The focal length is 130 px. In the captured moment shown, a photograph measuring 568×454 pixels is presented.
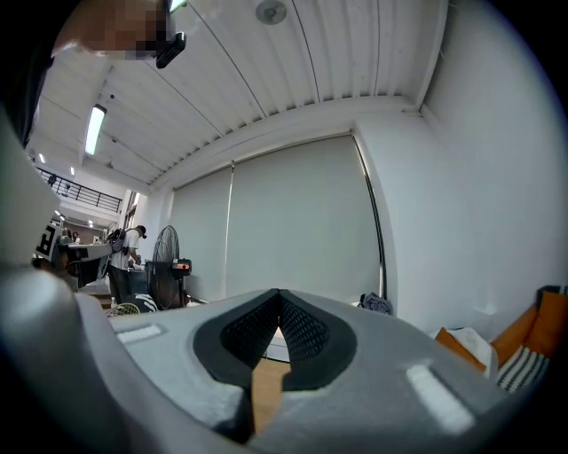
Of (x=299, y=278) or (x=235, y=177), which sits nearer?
(x=299, y=278)

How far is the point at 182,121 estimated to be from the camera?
1309 millimetres

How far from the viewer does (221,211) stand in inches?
69.54

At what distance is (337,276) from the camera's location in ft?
3.86

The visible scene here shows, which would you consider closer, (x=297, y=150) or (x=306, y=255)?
(x=306, y=255)

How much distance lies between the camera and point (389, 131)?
1.04 metres

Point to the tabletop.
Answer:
[264,390]

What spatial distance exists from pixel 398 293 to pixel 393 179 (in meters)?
0.97

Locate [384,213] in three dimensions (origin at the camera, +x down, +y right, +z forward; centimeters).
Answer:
(-10.5, 90.1, 101.1)

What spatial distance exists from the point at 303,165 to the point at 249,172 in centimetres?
73.1

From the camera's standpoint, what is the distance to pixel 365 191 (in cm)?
124.3

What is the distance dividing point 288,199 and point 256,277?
947 millimetres

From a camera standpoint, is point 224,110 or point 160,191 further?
point 160,191

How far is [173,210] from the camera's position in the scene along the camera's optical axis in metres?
2.24

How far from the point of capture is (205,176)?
6.790 feet

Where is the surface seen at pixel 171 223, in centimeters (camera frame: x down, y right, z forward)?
(-4.2, -214.1, 217.3)

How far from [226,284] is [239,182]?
1.36 metres

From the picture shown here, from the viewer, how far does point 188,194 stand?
213.6 cm
